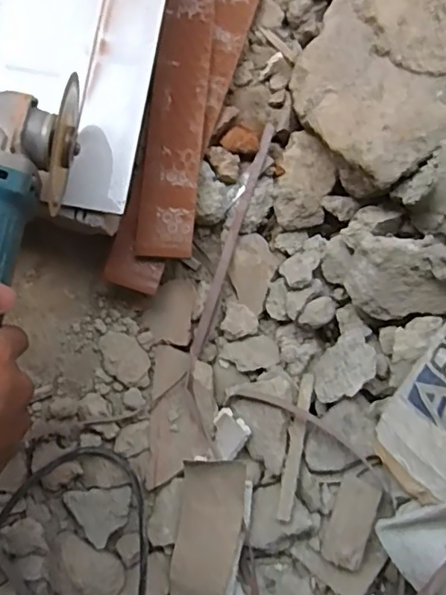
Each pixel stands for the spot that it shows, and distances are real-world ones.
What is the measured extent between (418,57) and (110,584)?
511mm

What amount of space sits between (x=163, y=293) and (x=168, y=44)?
234 mm

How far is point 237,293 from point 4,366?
251mm

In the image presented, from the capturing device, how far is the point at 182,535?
1.628ft

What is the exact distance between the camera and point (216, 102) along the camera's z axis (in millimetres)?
535

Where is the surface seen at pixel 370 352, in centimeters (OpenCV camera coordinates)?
(12.0, 4.6, 46.5)

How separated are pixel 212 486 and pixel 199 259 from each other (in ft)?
0.682

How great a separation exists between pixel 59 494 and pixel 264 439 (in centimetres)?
20.1

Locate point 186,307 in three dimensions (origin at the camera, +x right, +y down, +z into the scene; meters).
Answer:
(-0.035, 0.010, 0.531)

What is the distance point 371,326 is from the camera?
1.612 feet

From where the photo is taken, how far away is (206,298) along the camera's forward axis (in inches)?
20.63

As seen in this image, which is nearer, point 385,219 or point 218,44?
point 385,219

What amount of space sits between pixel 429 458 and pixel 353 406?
0.283ft

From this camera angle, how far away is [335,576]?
489 mm

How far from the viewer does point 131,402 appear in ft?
1.725

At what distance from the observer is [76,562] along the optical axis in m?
0.496

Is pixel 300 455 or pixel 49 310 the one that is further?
pixel 49 310

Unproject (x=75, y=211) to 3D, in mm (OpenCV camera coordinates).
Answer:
(-118, -68, 455)

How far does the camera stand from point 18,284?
54.0 centimetres

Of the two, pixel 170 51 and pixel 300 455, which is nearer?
pixel 300 455

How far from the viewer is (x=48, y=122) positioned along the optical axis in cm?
39.2
